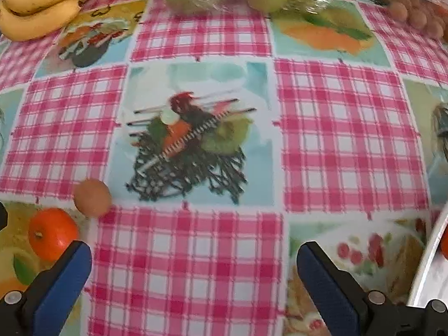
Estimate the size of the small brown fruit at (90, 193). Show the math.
True span ≈ 2.6 cm
Endpoints: (84, 179), (100, 217)
Span in pixels = √((100 - 84)² + (217 - 179)²) = 41 px
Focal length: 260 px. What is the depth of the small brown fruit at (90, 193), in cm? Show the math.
Depth = focal length · true span / span in pixels = 260 · 2.6 / 41 = 16.5 cm
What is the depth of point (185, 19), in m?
0.22
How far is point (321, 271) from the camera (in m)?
0.08
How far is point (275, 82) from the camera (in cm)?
18.1
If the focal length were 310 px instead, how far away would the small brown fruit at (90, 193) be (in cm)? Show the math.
Depth = focal length · true span / span in pixels = 310 · 2.6 / 41 = 19.7 cm
